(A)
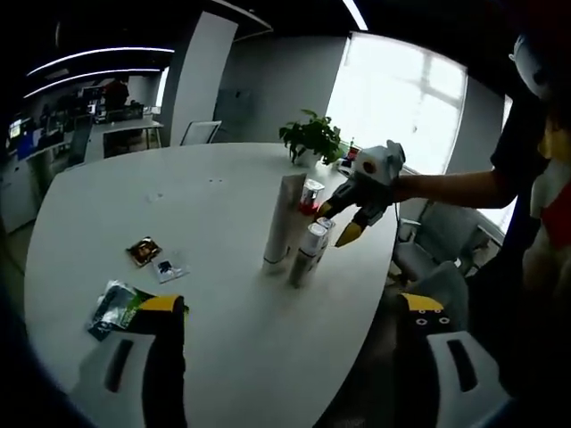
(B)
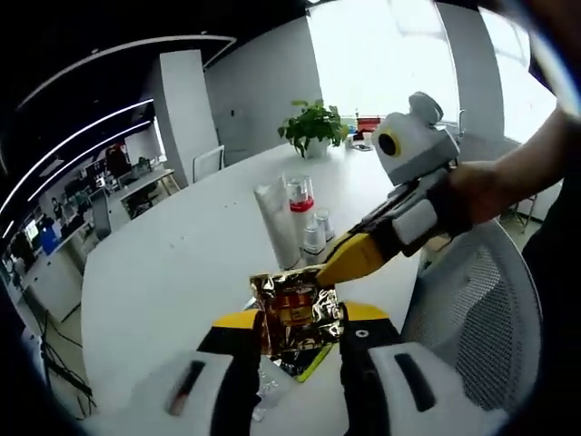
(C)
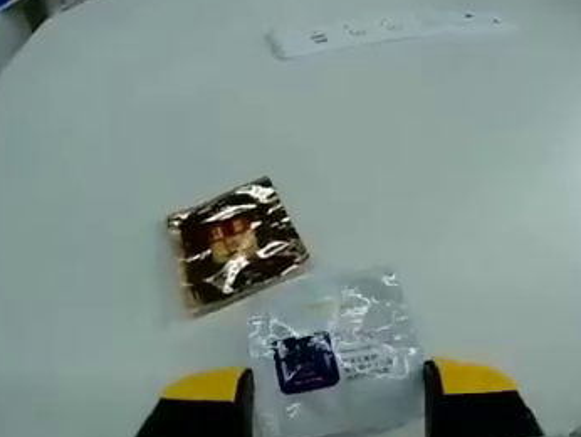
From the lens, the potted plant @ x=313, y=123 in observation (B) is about 90 cm away.
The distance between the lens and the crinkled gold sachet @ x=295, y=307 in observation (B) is 12 cm.
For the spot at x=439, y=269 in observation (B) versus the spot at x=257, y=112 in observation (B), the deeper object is the spot at x=257, y=112 in observation (B).
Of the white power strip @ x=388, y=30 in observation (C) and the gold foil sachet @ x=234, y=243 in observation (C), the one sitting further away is the white power strip.
